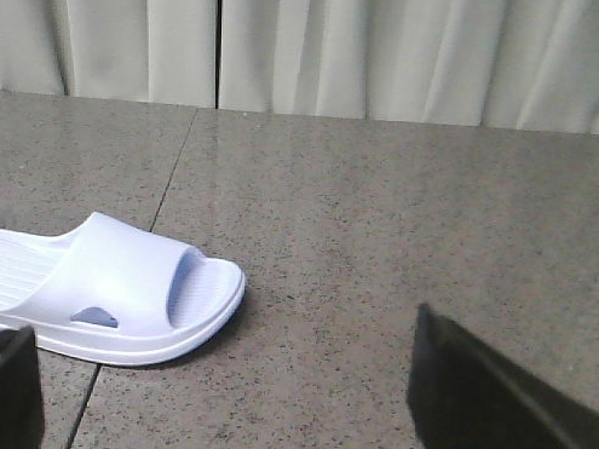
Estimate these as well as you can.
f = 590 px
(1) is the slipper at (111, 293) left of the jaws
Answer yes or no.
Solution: yes
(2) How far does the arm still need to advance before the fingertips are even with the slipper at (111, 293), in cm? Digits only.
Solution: 25.1
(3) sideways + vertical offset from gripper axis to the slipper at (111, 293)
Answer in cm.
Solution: 7.1 left / 12.3 down
